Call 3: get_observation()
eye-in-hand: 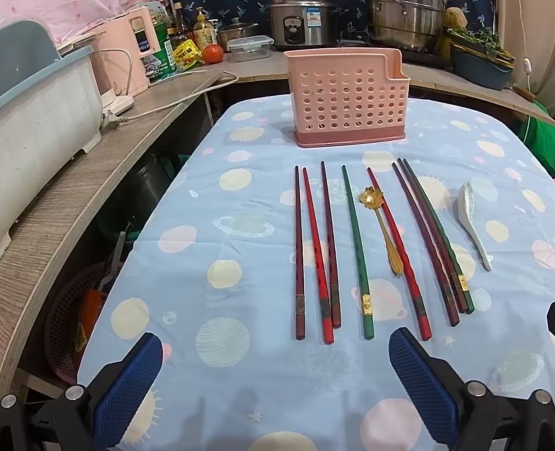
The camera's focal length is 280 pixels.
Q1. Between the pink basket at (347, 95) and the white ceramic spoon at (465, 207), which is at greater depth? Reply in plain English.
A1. The farther one is the pink basket.

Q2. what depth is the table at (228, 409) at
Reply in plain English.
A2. About 17.4cm.

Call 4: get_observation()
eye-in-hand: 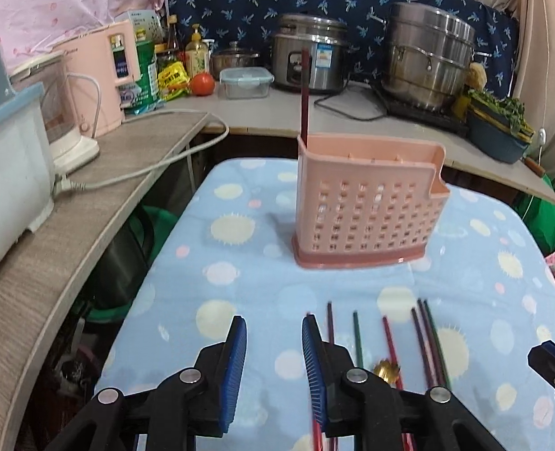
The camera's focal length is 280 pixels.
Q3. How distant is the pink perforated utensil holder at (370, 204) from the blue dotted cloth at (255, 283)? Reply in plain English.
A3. That's roughly 15.5cm.

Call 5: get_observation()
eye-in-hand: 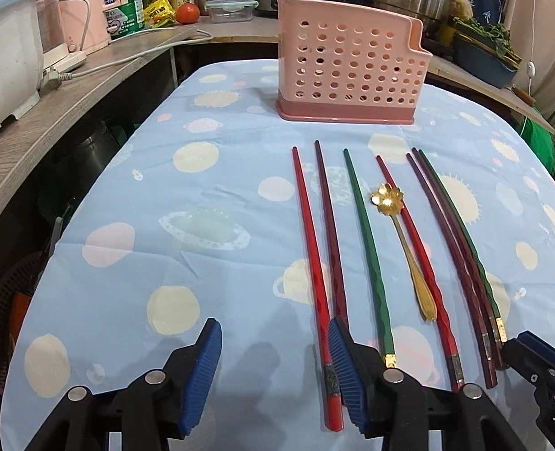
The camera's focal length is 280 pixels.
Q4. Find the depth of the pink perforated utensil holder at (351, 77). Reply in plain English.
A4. I'd say 27.6cm.

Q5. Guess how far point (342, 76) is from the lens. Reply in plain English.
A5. Looks like 27.3cm.

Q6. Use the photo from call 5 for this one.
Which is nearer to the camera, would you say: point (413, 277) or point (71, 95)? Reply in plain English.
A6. Point (413, 277) is nearer.

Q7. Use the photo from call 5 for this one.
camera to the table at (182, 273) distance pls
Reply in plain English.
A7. Estimated at 17.7cm.

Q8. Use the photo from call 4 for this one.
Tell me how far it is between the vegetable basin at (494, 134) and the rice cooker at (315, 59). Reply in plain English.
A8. It's about 55.7cm.

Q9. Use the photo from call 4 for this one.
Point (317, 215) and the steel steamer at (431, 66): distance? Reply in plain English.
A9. About 63.9cm.

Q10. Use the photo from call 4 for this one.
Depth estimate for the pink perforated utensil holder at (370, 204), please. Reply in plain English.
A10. 27.5cm, roughly.

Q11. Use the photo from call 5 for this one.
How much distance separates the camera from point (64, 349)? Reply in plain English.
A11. 13.2cm from the camera.

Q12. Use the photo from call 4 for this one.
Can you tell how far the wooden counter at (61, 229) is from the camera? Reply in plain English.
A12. It's 27.6cm away.

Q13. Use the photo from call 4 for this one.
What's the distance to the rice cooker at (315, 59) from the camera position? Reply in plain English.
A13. Approximately 71.0cm.

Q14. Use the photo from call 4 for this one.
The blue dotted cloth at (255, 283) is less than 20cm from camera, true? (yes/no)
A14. no

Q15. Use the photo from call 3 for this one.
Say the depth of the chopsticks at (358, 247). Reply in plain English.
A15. Depth: 26.7cm.

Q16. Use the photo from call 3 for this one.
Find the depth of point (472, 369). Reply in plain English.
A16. 16.4cm, roughly.

